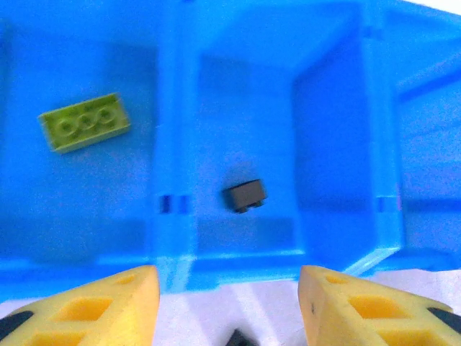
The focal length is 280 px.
If the green lego at pixel (79, 125) were moved halfway toward the small black lego at pixel (247, 194), would it then be left of the small black lego at pixel (247, 194) in the camera's view?

yes

With pixel x growing to the right, is the x of the small black lego at pixel (247, 194) minus the x of the green lego at pixel (79, 125) positive or negative?

positive

